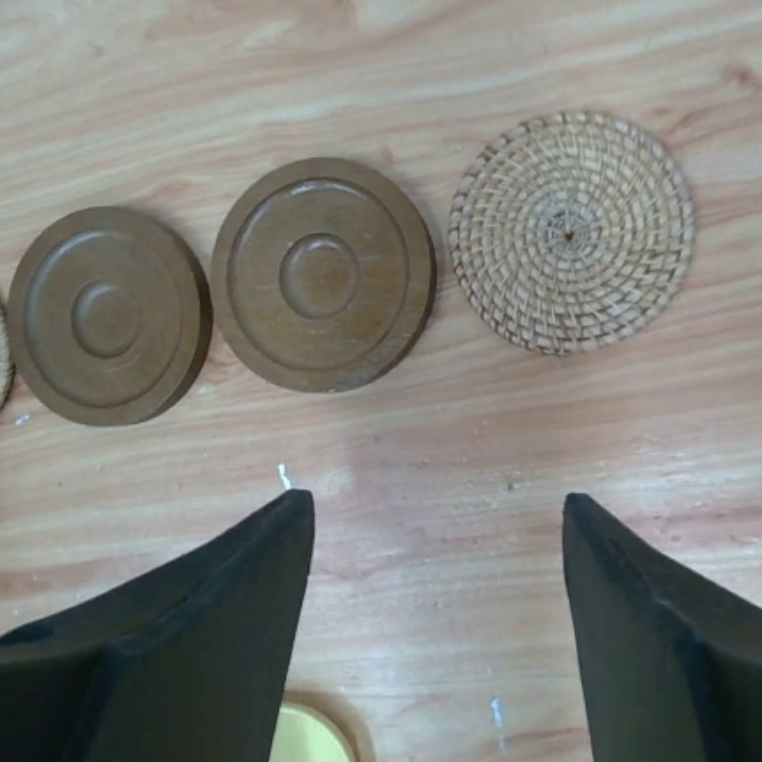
- What does the round woven tan rattan coaster at (573, 211) measure across? No need to be exact. Tell me briefly.
- Probably around 4 inches.
- How far away does the matte brown ringed coaster at (322, 264) sit from the point where this was shot? No need to be exact. Tell me briefly.
- It's 13 inches away.
